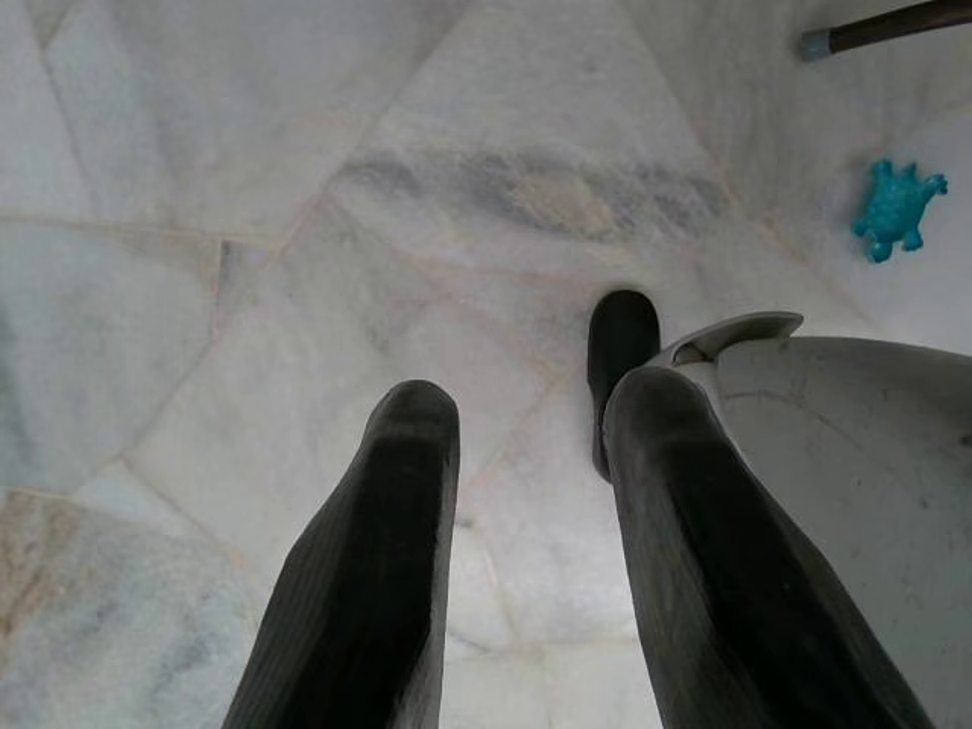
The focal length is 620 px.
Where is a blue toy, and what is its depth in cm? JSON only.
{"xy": [899, 196], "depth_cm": 58.3}
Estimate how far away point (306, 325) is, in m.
0.653
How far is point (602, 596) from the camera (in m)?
0.656
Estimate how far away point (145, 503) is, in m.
0.687
